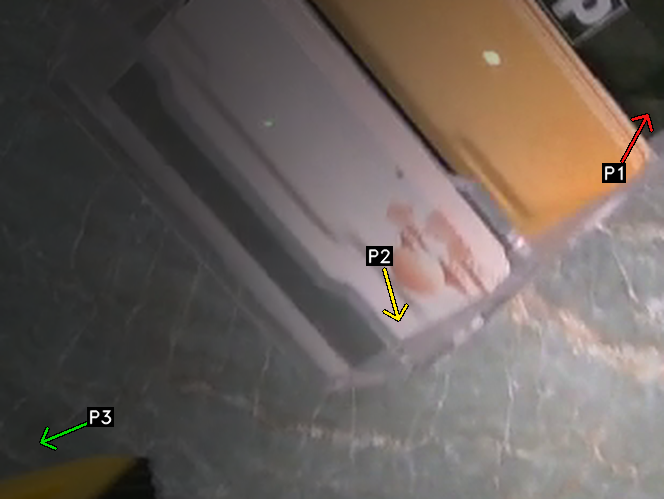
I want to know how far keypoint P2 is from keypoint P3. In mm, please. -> roughly 88 mm
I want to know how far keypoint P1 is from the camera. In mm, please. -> roughly 175 mm
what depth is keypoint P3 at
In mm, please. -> roughly 211 mm
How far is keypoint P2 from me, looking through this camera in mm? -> roughly 191 mm
